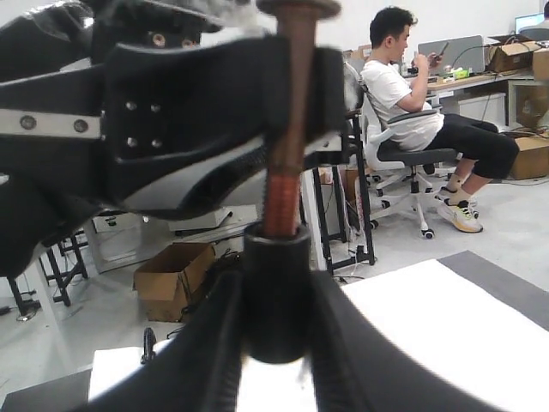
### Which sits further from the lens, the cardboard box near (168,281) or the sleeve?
The sleeve

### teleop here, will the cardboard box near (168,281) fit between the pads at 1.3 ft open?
Yes

